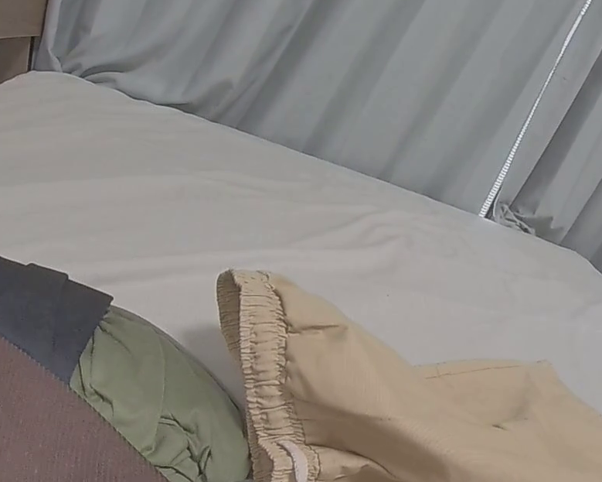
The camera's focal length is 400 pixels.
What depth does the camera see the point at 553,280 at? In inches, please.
35.3 in

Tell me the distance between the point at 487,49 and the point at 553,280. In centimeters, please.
71.9 cm

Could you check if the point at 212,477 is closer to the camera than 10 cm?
no

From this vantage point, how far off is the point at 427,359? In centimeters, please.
41.3 cm

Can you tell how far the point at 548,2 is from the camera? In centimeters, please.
98.8 cm

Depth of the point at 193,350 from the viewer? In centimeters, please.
33.1 cm

